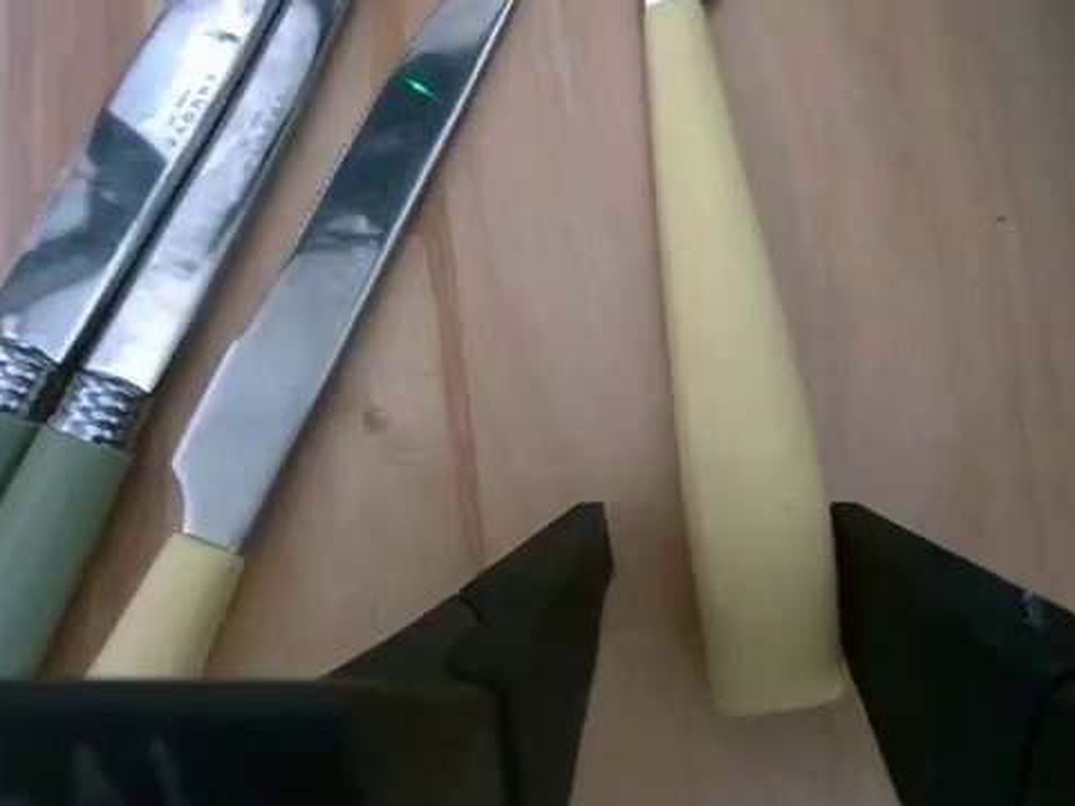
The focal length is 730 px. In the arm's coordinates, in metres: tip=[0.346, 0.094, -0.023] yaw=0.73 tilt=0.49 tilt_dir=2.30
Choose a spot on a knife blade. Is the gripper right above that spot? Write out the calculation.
Knife blade: at (348, 202)
Going straight down, the gripper lands at: (713, 528)
Offset right in the image ≈ -0.053 m
Offset up in the image ≈ 0.046 m
Image right, in the arm's axes = (cos(yaw), sin(yaw)) = (cos(0.73), sin(0.73)) = (0.745, 0.667)
Image up, in the arm's axes = (-sin(yaw), cos(yaw)) = (-0.667, 0.745)
Move = offset right · image right + offset up · image up = -0.053 · (0.745, 0.667) + 0.046 · (-0.667, 0.745) = (-0.070, -0.001) m
Goal = tip + move = (0.346, 0.094) + (-0.070, -0.001) = (0.276, 0.093) m
Length of the move = √((-0.070)² + (-0.001)²) = 0.070 m
Lined up (within 0.02 m)? 0.070 ≥ 0.02, so no
